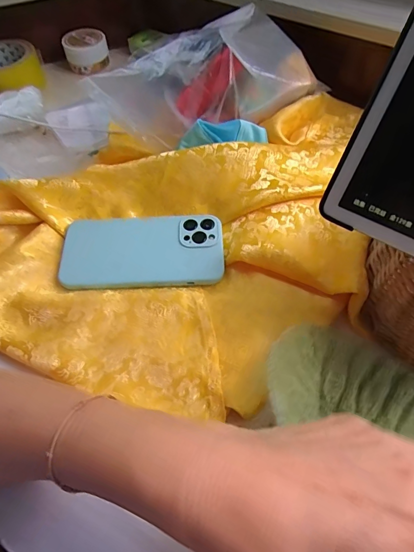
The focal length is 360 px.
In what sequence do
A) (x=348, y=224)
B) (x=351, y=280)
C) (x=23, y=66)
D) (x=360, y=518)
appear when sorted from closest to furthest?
(x=360, y=518), (x=348, y=224), (x=351, y=280), (x=23, y=66)

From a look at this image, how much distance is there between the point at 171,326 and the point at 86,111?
0.32 m

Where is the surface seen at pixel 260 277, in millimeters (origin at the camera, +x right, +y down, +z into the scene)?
(52, 1, 346)

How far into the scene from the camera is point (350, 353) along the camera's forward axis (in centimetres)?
30.3

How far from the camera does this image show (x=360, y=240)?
1.107 ft

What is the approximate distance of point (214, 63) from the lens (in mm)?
392

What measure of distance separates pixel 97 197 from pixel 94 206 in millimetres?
11

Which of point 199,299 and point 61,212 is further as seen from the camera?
point 61,212

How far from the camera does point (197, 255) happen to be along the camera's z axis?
0.36 m

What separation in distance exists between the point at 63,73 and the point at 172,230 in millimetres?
437

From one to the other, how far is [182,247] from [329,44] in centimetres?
37.4

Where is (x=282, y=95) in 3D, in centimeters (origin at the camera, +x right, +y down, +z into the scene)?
(9.4, -22.3, 44.3)

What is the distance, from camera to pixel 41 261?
0.35 m

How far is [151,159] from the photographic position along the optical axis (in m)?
0.40

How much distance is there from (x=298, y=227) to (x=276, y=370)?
180 mm

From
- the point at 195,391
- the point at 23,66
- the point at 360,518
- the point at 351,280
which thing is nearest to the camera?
the point at 360,518

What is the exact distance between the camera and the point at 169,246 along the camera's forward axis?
368 mm

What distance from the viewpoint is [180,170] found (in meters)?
0.40

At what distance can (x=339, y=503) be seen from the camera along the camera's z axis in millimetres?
126

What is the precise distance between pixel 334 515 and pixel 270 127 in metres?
0.41

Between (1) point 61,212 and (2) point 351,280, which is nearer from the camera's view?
(2) point 351,280

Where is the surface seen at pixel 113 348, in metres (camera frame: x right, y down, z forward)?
(-0.081, 0.063, 0.310)

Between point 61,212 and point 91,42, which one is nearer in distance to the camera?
point 61,212
